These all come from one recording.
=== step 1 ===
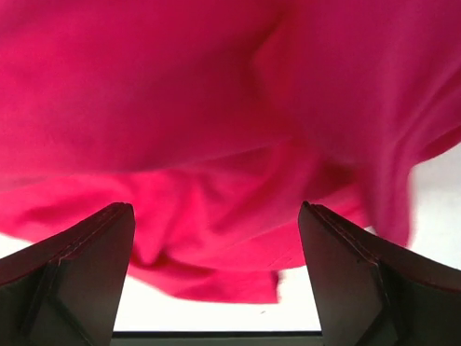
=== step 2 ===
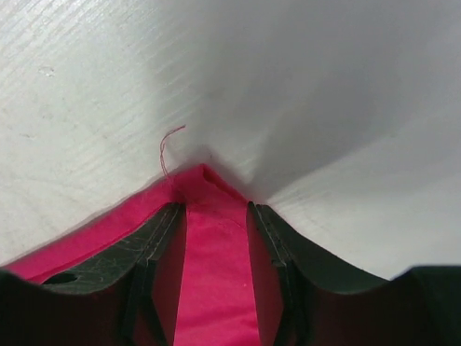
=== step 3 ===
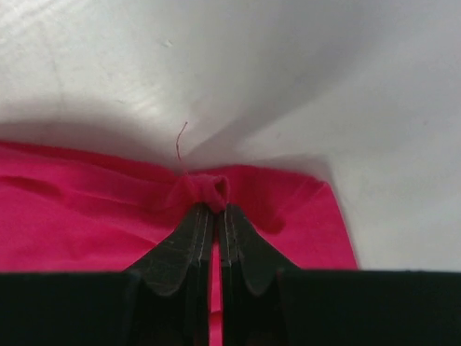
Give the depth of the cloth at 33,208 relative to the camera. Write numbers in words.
Eighteen centimetres.
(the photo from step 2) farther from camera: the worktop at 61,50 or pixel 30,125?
Pixel 30,125.
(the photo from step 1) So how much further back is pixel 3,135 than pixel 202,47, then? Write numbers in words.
Four centimetres.
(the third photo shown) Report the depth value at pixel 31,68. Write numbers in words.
Thirteen centimetres.
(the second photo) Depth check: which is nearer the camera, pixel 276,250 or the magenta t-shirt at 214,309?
Pixel 276,250.
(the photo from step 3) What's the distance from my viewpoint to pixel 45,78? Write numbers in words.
Fourteen centimetres.
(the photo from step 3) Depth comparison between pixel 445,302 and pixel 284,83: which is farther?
Pixel 284,83.
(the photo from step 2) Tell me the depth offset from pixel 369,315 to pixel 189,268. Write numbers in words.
Fourteen centimetres.
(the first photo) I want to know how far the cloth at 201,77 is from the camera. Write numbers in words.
Fourteen centimetres.
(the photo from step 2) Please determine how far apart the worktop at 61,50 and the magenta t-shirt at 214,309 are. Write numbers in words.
Sixteen centimetres.
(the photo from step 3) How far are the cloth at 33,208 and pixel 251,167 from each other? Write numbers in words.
Eleven centimetres.
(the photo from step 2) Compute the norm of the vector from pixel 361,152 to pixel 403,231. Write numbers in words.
Six centimetres.
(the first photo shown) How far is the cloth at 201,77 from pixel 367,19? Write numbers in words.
Six centimetres.
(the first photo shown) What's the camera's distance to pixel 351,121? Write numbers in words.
Fourteen centimetres.
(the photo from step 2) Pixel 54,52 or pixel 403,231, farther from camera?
Pixel 403,231.
